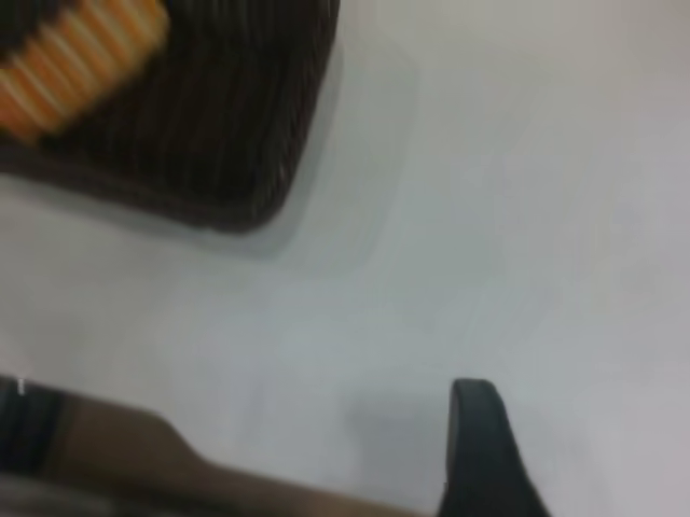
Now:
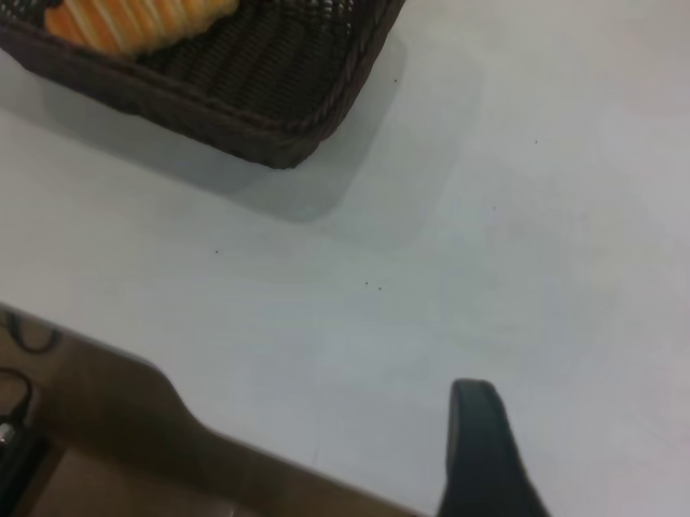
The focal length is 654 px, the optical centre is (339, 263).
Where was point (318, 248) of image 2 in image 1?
[282, 285]
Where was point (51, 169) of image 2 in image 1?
[27, 242]
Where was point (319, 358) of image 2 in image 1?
[296, 386]
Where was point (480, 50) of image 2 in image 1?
[411, 52]
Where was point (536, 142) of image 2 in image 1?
[470, 148]
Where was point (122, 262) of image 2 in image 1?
[111, 324]
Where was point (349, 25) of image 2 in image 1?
[282, 51]
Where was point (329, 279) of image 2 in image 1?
[296, 313]
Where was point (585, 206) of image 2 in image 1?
[517, 208]
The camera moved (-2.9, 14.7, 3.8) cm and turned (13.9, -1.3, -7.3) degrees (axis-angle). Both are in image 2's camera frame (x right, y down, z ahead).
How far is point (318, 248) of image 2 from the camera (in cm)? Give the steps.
In image 1: (282, 285)
Lens distortion: small
With the camera's turn undone = (282, 285) rotated by (-13.9, 1.3, 7.3) degrees = (282, 441)
Parallax in y = 441 - 248 = 193 px
Pixels from centre = 441 - 263 = 178 px
Depth = (focal length * move down - pixels from centre * move ahead) / parallax = (654 * 14.7 - 178 * 3.8) / 193 = (9613.8 - 676.4) / 193 = 8937.4 / 193 = 46.3 cm
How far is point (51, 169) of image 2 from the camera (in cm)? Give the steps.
In image 1: (27, 242)
Lens distortion: small
With the camera's turn undone = (27, 242) rotated by (-13.9, 1.3, 7.3) degrees = (36, 362)
Parallax in y = 362 - 169 = 193 px
Pixels from centre = 362 - 263 = 99 px
Depth = (focal length * move down - pixels from centre * move ahead) / parallax = (654 * 14.7 - 99 * 3.8) / 193 = (9613.8 - 376.2) / 193 = 9237.6 / 193 = 47.9 cm
